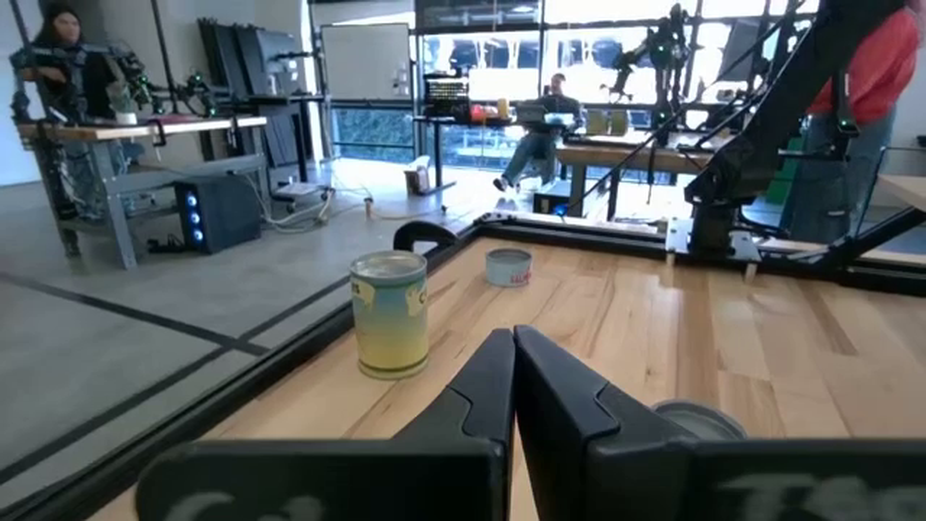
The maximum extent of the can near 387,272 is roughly 113 millimeters.
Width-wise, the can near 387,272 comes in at 63 millimeters.
